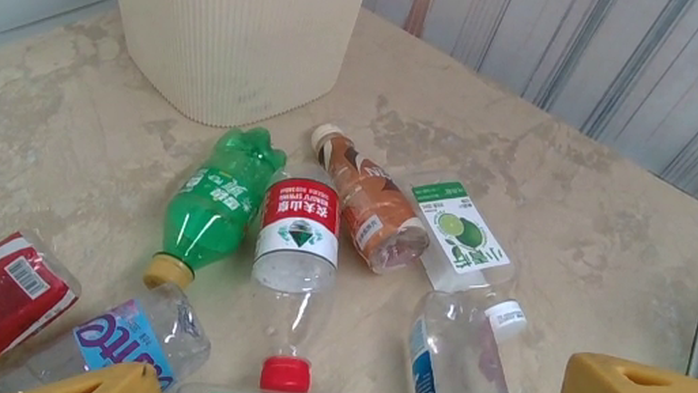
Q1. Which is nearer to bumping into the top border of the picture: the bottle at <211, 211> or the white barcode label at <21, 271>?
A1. the bottle

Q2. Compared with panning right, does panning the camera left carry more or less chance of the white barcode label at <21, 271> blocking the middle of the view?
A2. more

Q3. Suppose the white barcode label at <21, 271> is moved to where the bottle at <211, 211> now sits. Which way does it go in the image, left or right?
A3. right

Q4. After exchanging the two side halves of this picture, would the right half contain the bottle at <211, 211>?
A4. yes

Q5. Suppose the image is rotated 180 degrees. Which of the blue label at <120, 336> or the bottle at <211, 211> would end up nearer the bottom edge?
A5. the bottle

